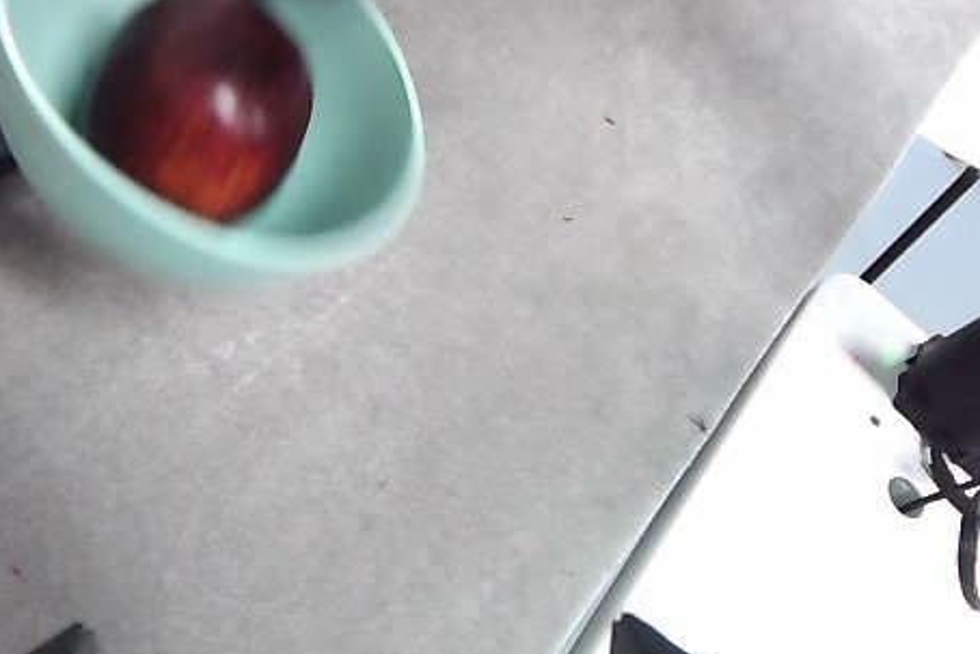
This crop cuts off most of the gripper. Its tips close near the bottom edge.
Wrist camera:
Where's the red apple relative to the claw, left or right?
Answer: left
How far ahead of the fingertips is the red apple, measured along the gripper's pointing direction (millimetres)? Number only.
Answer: 181
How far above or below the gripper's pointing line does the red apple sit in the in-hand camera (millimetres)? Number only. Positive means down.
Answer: -60
